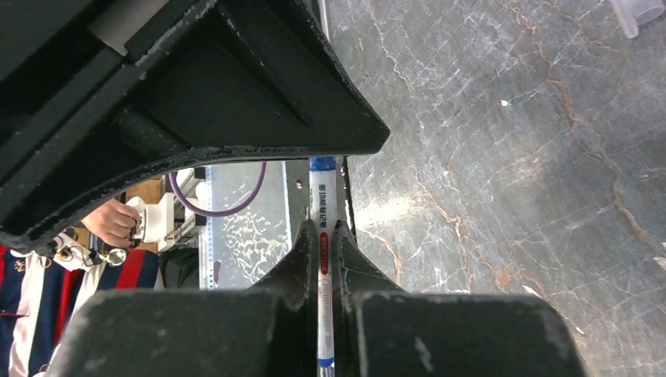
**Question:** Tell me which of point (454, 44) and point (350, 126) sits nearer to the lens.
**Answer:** Point (350, 126)

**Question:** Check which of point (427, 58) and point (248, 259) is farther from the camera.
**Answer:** Point (248, 259)

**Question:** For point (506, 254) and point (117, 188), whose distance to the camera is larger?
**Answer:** Point (506, 254)

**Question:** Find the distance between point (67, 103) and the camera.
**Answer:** 80 mm

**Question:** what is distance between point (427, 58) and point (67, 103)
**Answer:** 238 mm

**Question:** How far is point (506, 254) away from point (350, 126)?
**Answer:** 134 mm

